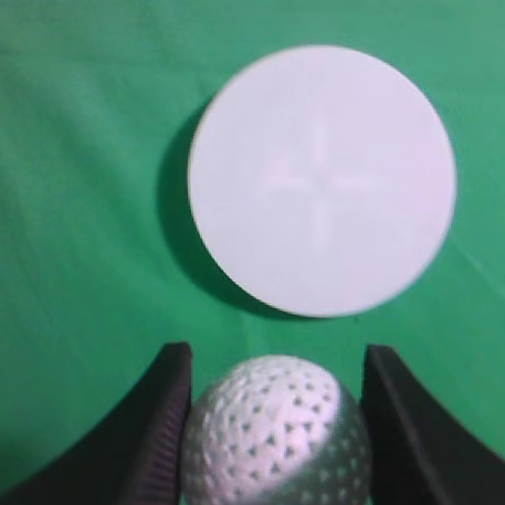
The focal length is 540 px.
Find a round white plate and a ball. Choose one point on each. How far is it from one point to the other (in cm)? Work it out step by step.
Round white plate: pixel (323, 179), depth ~ 24.8 cm
Ball: pixel (274, 442), depth ~ 9.4 cm
Difference across the image ~ 6.8 cm
Depth difference = 24.8 - 9.4 = 15.4 cm
Straight-line distance = sqrt(difference across the image**2 + depth difference**2) = sqrt(6.8**2 + 15.4**2) = 16.8 cm
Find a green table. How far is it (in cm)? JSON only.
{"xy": [18, 221], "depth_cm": 28.5}
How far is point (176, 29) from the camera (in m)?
0.273
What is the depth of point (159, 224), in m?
0.271
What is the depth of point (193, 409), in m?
0.105
